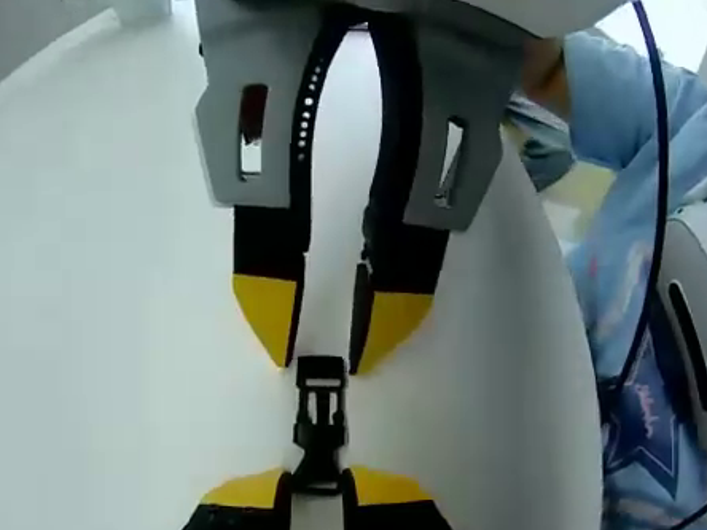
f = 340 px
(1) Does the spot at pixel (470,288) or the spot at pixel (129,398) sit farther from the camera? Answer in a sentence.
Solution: Of the spot at pixel (470,288) and the spot at pixel (129,398), the one with the larger depth is the spot at pixel (470,288).
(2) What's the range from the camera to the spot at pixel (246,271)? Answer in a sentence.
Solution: Seen from the camera, the spot at pixel (246,271) lies at a depth of 0.093 metres.
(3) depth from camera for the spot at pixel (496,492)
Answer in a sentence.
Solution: The camera sees the spot at pixel (496,492) at a depth of 0.112 metres.
